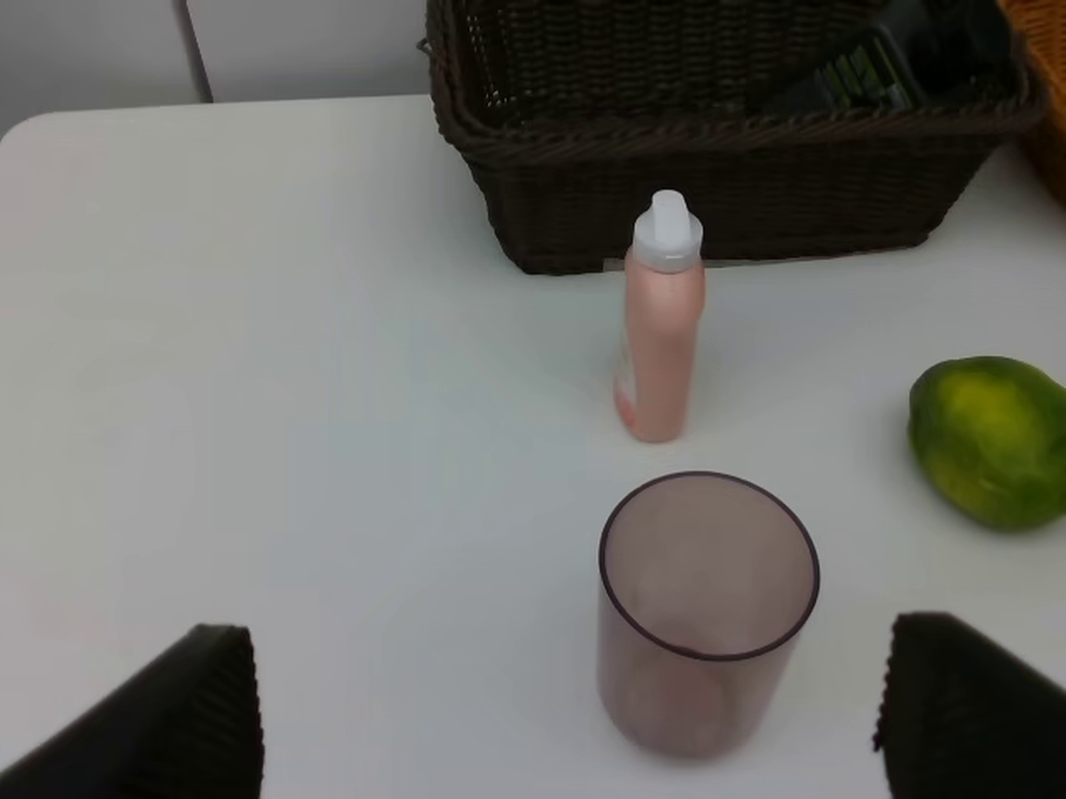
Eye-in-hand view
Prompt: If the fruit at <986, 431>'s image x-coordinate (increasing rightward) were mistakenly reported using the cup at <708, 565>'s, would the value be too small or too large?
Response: too small

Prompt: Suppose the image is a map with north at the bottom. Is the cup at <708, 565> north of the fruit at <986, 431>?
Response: yes

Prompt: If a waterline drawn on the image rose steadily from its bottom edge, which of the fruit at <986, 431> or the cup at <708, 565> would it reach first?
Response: the cup

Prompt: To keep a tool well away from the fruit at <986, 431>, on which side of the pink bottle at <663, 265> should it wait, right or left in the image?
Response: left

